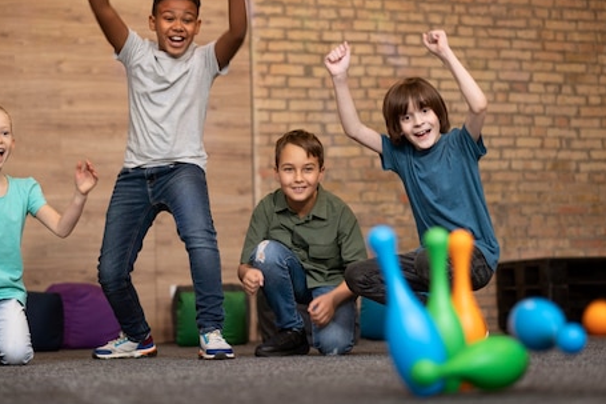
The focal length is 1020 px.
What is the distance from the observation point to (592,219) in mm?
6737

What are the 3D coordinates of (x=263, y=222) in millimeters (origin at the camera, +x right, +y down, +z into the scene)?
(-149, 74, 3801)

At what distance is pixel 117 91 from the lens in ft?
19.5

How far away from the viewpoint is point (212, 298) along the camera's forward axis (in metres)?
3.45

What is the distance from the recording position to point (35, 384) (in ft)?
7.63

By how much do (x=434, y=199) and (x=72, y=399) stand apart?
169 cm

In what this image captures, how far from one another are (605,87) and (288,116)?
2204mm

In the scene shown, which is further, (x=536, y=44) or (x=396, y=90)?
(x=536, y=44)

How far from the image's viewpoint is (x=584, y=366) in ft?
8.42

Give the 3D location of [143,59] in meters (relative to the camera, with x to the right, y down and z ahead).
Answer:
(-0.58, -0.52, 3.67)

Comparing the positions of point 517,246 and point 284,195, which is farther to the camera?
point 517,246

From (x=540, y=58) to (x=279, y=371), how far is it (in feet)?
15.2

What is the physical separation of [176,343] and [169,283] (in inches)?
16.4

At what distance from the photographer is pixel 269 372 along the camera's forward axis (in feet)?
8.25

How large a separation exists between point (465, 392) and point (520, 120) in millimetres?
4953

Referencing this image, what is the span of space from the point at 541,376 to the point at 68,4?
4407 millimetres

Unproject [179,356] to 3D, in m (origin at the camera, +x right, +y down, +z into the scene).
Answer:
(-0.47, 0.58, 3.83)

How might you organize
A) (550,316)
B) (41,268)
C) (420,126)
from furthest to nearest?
(41,268) > (420,126) > (550,316)

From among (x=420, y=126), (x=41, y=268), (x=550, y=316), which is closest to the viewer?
(x=550, y=316)

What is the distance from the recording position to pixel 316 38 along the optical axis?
627 centimetres

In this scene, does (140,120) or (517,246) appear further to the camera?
(517,246)

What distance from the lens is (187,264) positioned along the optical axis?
237 inches

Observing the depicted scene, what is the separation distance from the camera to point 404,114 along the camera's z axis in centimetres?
337
